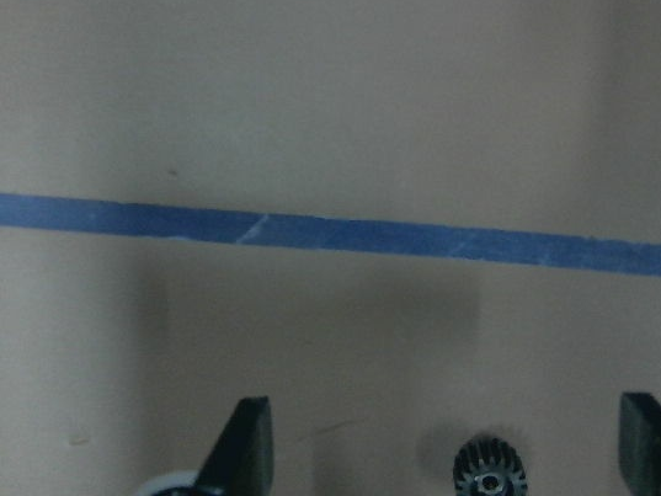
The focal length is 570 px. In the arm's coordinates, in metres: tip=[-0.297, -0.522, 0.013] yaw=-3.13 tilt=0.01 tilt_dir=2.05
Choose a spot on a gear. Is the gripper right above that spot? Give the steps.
Gear: pixel (488, 465)
Where the gripper would land: (437, 381)
Gap right in the picture ≈ 0.014 m
Gap up in the picture ≈ -0.023 m
Picture right, in the arm's axes = (cos(yaw), sin(yaw)) = (cos(-3.13), sin(-3.13)) = (-1.000, -0.012)
Picture up, in the arm's axes = (-sin(yaw), cos(yaw)) = (0.012, -1.000)
Move = gap right · picture right + gap up · picture up = 0.014 · (-1.000, -0.012) + (-0.023) · (0.012, -1.000) = (-0.014, 0.023) m
Goal = tip + move = (-0.297, -0.522) + (-0.014, 0.023) = (-0.311, -0.499) m
Distance to move = √((-0.014)² + 0.023²) = 0.027 m
Lined up (within 0.02 m)? 0.027 ≥ 0.02, so no
